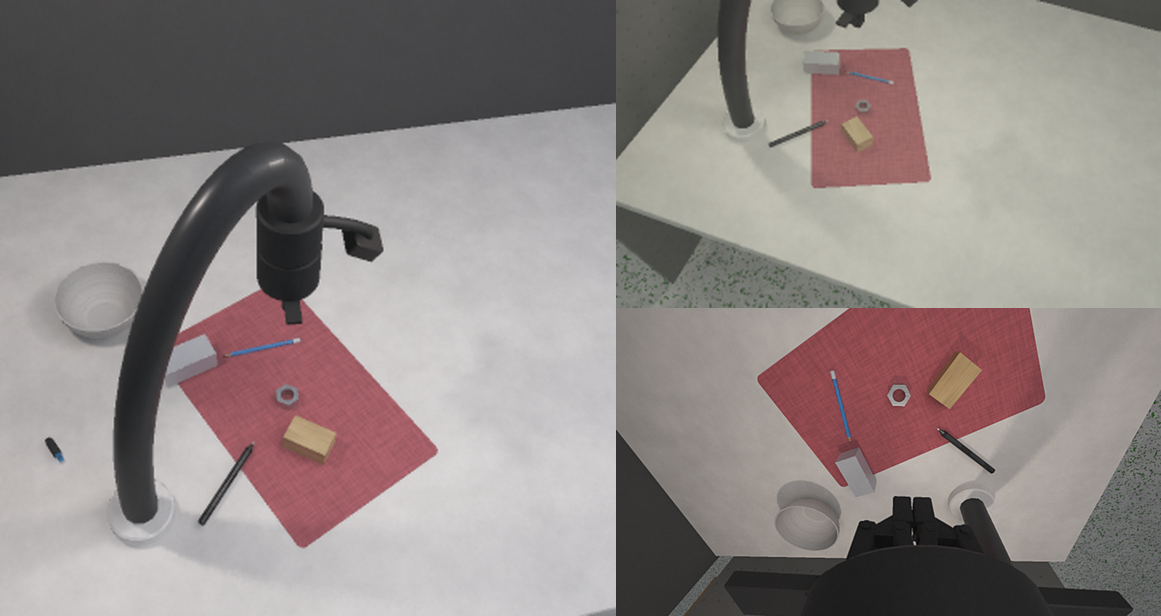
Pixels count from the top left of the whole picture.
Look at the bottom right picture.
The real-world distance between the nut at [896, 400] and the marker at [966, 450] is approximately 154 mm.
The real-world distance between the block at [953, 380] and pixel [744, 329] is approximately 318 mm.
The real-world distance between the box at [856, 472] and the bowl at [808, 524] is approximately 226 mm.
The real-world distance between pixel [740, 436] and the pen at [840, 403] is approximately 220 mm.
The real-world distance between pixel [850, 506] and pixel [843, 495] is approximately 35 mm.
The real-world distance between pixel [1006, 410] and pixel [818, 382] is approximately 310 mm.
